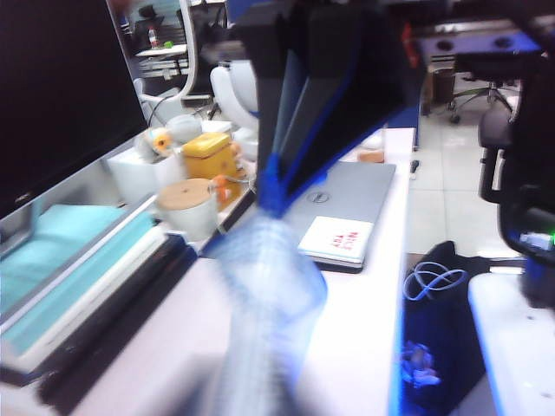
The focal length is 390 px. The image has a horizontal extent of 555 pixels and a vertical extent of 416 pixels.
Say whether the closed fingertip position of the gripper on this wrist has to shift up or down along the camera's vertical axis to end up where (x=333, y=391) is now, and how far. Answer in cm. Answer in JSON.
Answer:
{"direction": "down", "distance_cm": 14.9}

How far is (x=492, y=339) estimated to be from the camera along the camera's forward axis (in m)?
0.427

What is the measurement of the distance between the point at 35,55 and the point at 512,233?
58.6 centimetres

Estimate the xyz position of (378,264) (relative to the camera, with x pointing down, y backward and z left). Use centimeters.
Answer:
(8.0, -56.8, -13.5)

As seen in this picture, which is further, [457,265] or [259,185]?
[457,265]

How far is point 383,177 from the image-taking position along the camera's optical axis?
76.0cm

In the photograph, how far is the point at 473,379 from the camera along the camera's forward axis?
989 mm

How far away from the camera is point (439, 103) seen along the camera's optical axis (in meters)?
3.489

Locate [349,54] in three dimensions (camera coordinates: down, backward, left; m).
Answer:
(-0.059, -0.149, -0.024)

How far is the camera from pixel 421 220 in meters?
1.964

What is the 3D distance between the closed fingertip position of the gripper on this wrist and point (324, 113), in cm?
10.4

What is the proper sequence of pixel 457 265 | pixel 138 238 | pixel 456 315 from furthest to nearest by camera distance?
pixel 457 265, pixel 456 315, pixel 138 238

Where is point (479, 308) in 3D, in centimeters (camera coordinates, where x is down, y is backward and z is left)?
(11.8, -46.8, -23.1)

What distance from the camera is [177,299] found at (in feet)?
1.844

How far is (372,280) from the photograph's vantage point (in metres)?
0.541

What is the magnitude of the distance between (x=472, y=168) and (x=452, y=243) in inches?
56.26

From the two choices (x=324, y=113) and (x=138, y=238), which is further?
(x=138, y=238)

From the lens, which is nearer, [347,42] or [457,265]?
[347,42]

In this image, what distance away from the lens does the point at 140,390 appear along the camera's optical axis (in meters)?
0.439

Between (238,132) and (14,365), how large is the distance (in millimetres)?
712

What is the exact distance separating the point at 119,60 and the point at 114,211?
0.232 m

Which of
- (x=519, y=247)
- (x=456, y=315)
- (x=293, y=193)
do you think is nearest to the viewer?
(x=293, y=193)

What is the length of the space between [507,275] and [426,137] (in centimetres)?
256.9

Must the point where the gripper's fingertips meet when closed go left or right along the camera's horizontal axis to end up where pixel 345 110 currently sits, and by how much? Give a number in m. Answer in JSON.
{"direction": "right", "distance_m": 0.037}

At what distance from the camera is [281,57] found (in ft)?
0.551

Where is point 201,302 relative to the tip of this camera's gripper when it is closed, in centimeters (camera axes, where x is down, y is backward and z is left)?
(9.2, -45.7, 10.7)

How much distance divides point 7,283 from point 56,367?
0.430ft
